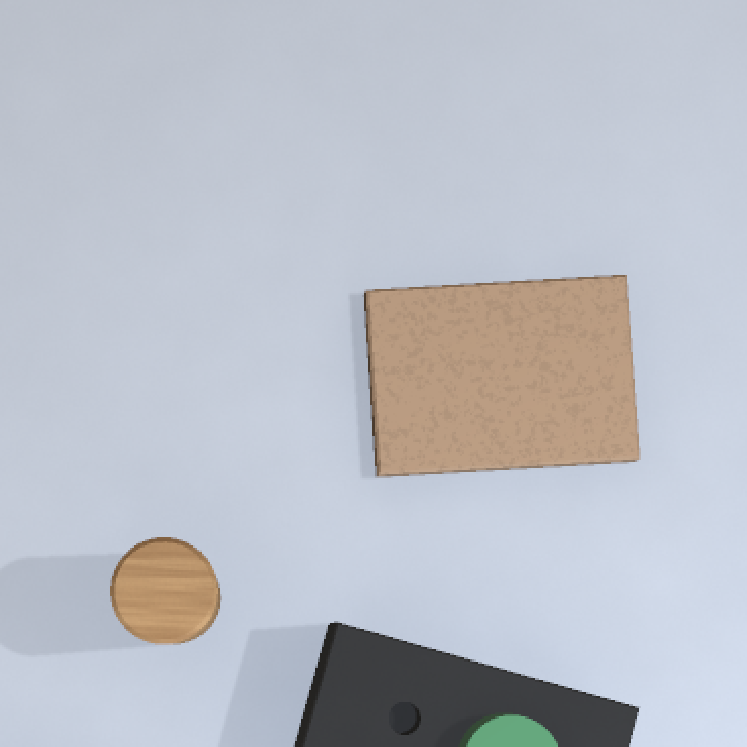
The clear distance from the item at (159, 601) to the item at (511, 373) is 5.1 centimetres.
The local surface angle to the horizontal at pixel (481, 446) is 0 deg.
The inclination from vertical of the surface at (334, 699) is 90 deg.
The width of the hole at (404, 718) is 0.8 centimetres.
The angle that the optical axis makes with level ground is 80 deg.
